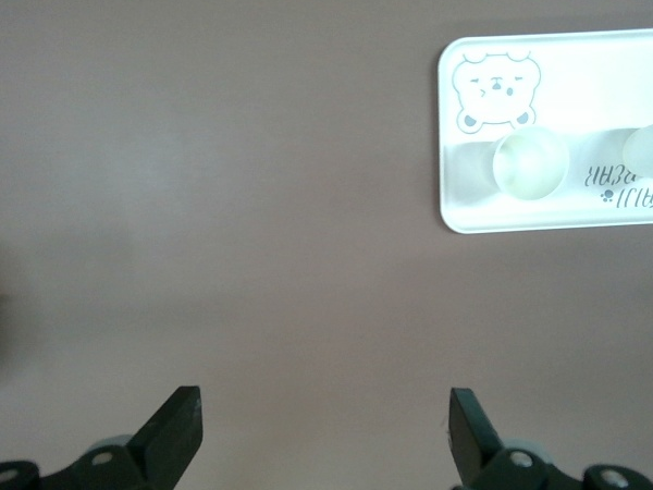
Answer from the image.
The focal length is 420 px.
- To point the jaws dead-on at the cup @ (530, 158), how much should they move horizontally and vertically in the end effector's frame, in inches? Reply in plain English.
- The alignment correction needed for the cup @ (530, 158) in the gripper's frame is 8.8 in right and 5.6 in up.
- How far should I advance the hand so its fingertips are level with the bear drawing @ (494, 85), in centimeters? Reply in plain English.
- Moving straight along its axis, the tool tip reaches the level of the bear drawing @ (494, 85) after 34.3 cm.
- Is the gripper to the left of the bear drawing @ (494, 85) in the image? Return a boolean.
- true
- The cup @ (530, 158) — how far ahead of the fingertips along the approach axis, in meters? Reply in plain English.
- Along the gripper's pointing direction, the cup @ (530, 158) lies ahead of the fingertips by 0.351 m.
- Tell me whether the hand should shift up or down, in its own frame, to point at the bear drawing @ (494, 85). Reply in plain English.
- In the end effector's frame, the vertical direction toward the bear drawing @ (494, 85) is up.
